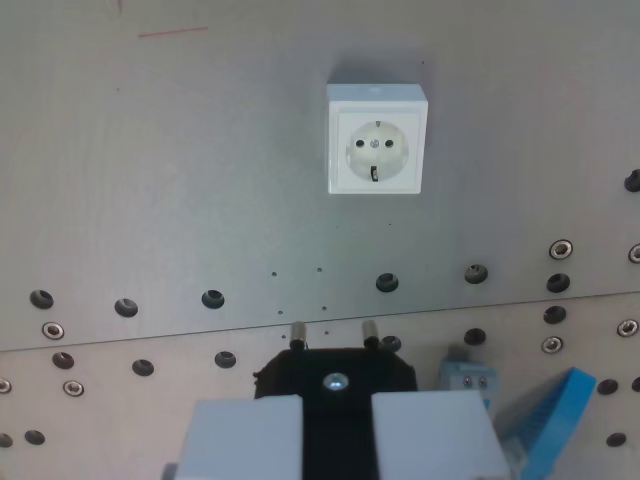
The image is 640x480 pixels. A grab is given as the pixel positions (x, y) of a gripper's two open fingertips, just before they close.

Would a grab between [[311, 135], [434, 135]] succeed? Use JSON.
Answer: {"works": true}

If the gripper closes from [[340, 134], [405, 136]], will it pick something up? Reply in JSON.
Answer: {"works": false, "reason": "too_narrow"}

